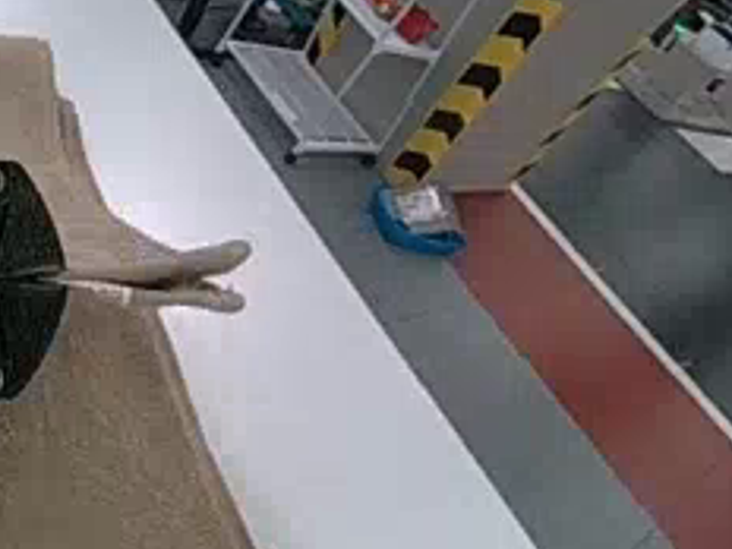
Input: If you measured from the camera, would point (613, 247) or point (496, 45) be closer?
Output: point (496, 45)
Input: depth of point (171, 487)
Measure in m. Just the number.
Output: 0.33
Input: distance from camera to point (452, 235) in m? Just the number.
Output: 2.36
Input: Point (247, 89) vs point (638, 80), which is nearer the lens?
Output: point (247, 89)
